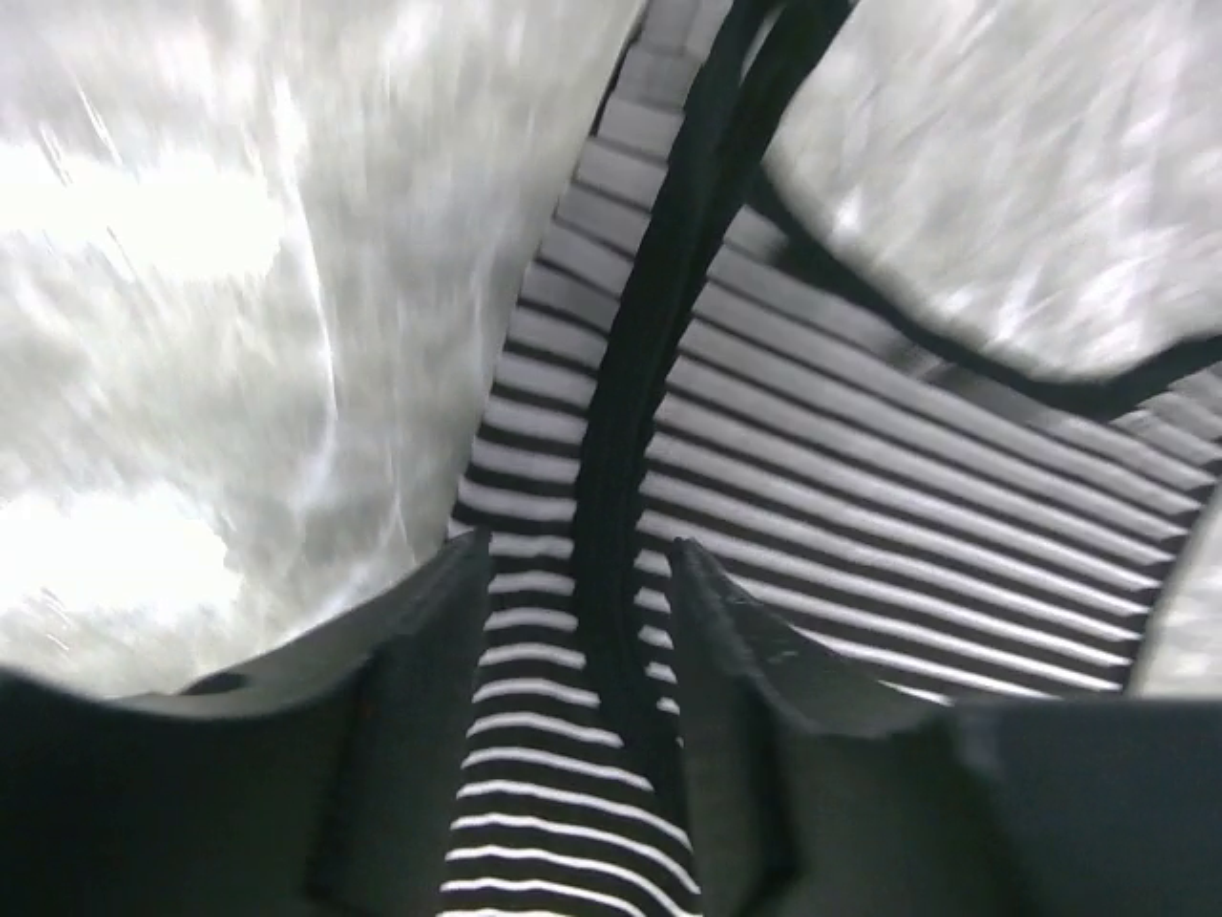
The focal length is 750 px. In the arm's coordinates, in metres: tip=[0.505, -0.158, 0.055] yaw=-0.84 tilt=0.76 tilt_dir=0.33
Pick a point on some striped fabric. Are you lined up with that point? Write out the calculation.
Striped fabric: at (969, 539)
Where the gripper would land if lowered straight down: (536, 511)
Gap right in the image ≈ 0.133 m
Gap up in the image ≈ -0.019 m
Image right, in the arm's axes = (cos(yaw), sin(yaw)) = (cos(-0.84), sin(-0.84)) = (0.667, -0.745)
Image up, in the arm's axes = (-sin(yaw), cos(yaw)) = (0.745, 0.667)
Move = gap right * image right + gap up * image up = 0.133 * (0.667, -0.745) + (-0.019) * (0.745, 0.667) = (0.075, -0.112) m
Target = tip + move = (0.505, -0.158) + (0.075, -0.112) = (0.580, -0.270) m
Distance to move = sqrt(0.075^2 + (-0.112)^2) = 0.135 m
Lined up (within 0.02 m)? 0.135 >= 0.02, so no
